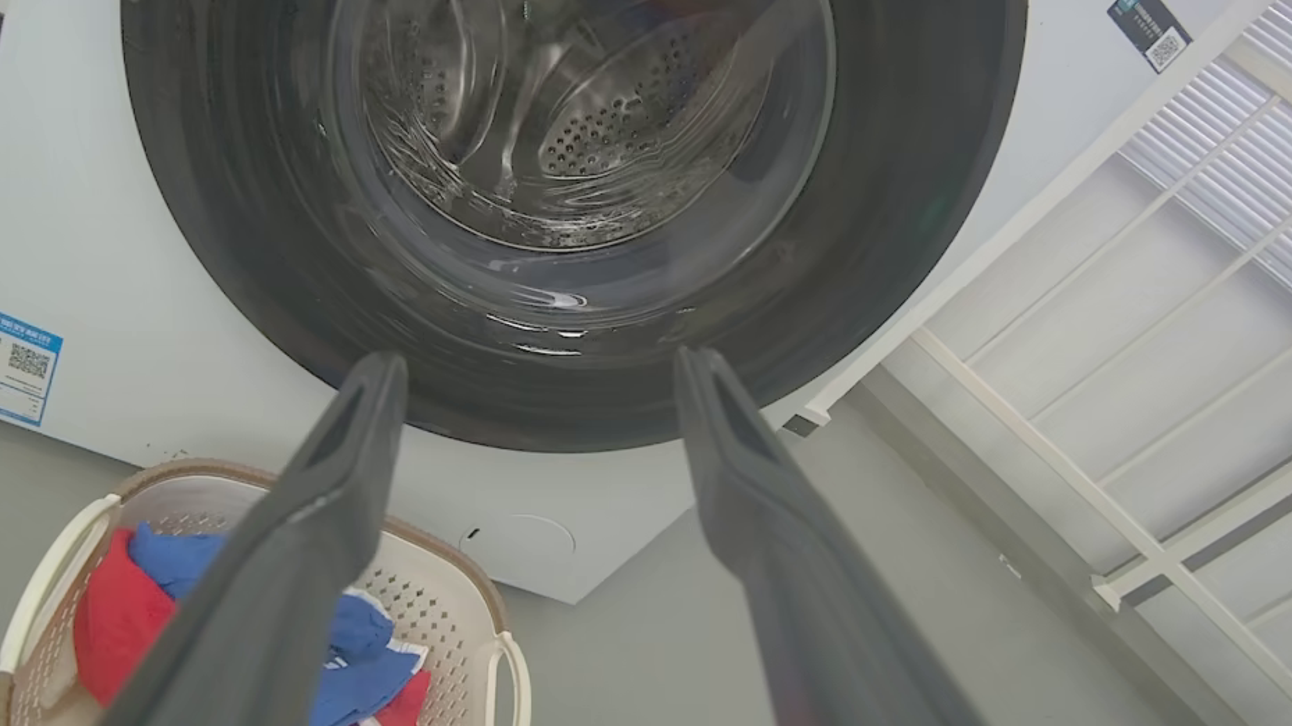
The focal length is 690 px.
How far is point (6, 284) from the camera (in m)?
0.46
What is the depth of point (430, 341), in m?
0.47
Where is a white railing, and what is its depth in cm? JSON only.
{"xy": [1164, 562], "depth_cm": 156.7}
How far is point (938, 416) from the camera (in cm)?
186.9
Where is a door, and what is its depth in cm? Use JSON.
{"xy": [244, 146], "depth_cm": 38.7}
